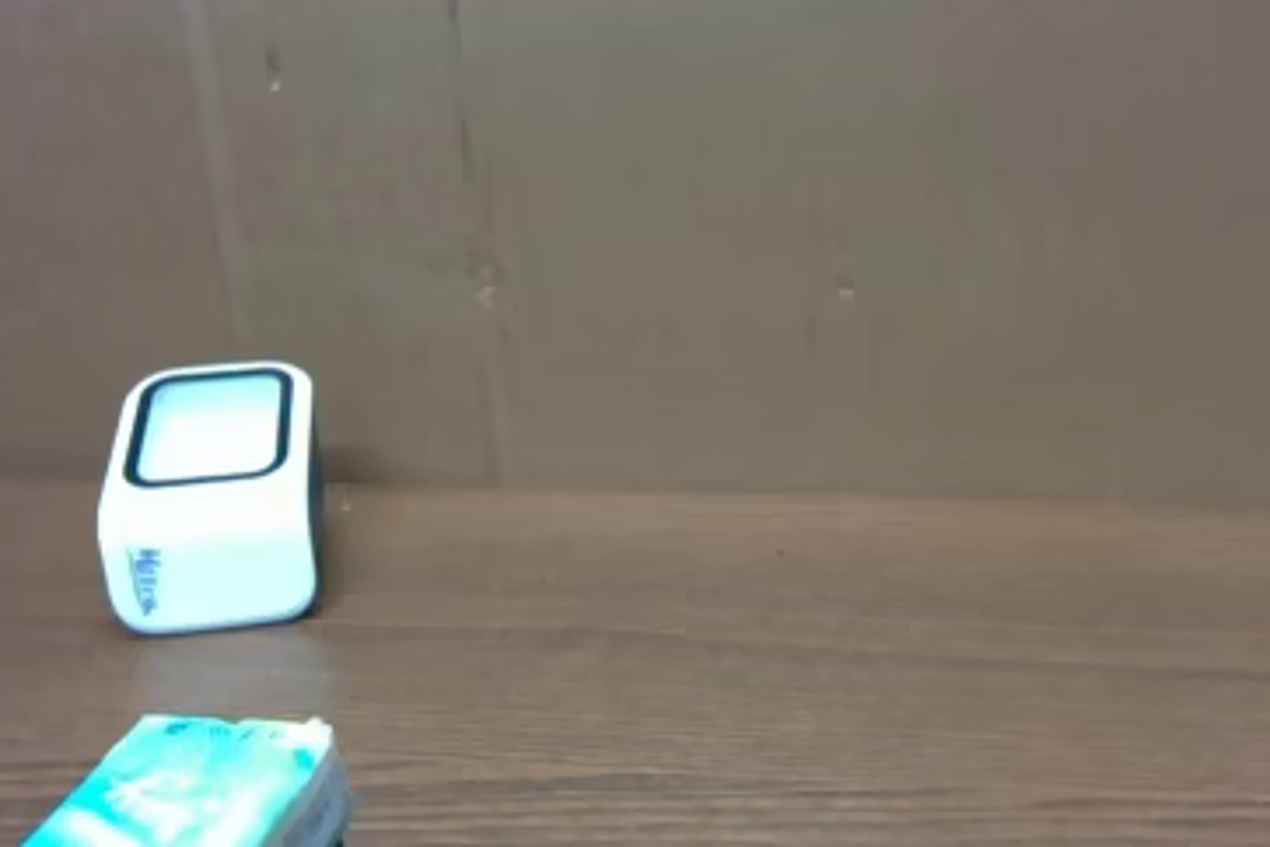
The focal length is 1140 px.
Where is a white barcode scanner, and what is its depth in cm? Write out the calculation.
Pixel: (208, 519)
Edges: (103, 497), (320, 497)
Span in the image = 320 - 103 = 217 px
Real span ≈ 9.3 cm
Depth = focal length * real span / span in the image = 1140 * 9.3 / 217 = 48.9 cm
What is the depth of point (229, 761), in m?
0.242
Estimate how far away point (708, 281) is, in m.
0.589
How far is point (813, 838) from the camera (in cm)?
37.8
